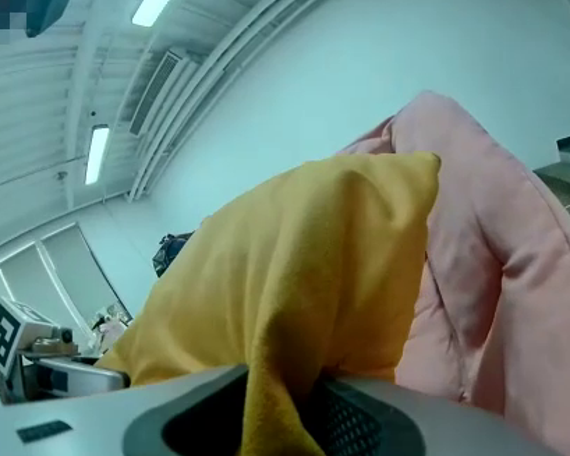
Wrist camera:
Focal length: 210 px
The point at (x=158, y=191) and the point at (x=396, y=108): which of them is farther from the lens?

the point at (x=158, y=191)

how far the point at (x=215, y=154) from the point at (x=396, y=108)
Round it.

approx. 7 ft

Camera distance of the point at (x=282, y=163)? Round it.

approx. 8 ft

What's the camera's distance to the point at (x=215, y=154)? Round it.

approx. 9 ft

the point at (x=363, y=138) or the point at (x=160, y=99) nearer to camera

the point at (x=363, y=138)

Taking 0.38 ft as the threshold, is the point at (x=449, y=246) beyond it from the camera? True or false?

true

